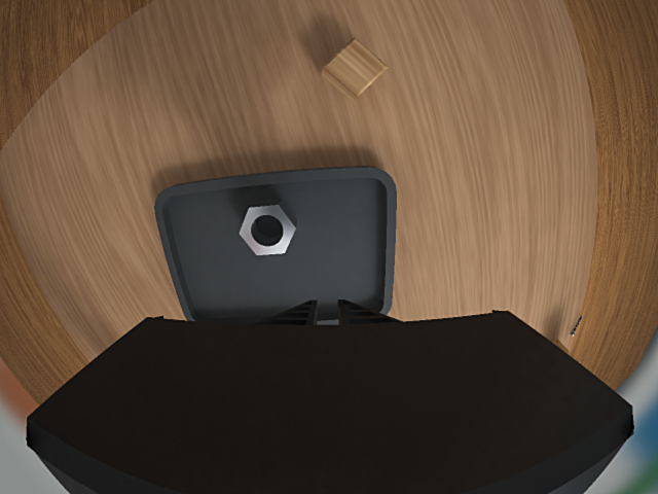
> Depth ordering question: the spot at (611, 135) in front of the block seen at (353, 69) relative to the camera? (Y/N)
N.
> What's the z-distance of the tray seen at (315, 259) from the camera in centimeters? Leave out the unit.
19.8
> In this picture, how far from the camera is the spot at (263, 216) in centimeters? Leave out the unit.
18.4
